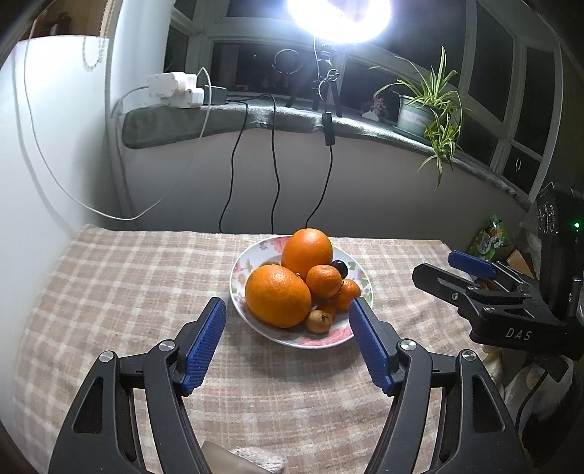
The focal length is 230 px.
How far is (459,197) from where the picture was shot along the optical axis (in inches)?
21.23

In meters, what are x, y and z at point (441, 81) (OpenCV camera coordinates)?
(0.414, -0.435, 0.379)

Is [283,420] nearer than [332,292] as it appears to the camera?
Yes

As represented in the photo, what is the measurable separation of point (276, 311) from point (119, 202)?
514mm

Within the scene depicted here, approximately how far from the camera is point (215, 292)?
0.901 ft

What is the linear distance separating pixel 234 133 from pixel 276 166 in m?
0.111

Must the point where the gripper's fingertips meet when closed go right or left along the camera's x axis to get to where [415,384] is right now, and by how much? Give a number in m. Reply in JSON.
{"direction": "right", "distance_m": 0.039}

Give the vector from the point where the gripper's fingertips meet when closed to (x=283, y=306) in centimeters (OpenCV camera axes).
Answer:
(-0.4, 2.5, 7.4)

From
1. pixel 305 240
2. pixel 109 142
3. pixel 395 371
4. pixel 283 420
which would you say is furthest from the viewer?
pixel 109 142

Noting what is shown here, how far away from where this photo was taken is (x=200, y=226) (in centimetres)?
51.8

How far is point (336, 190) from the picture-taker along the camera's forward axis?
1.622 feet

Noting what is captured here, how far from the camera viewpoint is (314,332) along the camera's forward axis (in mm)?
230

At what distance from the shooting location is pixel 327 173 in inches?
18.35

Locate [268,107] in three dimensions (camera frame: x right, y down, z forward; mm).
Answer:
(-39, -263, 380)

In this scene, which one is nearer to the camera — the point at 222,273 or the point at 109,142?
the point at 222,273

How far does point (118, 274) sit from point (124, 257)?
36 mm

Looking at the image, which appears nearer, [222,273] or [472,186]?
[222,273]

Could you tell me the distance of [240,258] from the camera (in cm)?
28.2

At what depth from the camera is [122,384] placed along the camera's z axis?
0.170 ft

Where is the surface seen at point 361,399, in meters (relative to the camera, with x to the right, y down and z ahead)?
(0.076, 0.164, 0.182)

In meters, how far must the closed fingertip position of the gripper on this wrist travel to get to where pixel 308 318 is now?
0.105

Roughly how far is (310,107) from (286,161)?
160 mm

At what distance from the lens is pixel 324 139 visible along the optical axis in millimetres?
419

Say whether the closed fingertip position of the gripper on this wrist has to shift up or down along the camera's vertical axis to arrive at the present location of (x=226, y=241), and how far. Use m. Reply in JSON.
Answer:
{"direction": "up", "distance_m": 0.037}

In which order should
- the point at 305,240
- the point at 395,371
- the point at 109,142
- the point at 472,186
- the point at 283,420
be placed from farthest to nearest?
the point at 472,186, the point at 109,142, the point at 305,240, the point at 283,420, the point at 395,371

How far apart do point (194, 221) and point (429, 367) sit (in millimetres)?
536

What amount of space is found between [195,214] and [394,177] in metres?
0.484
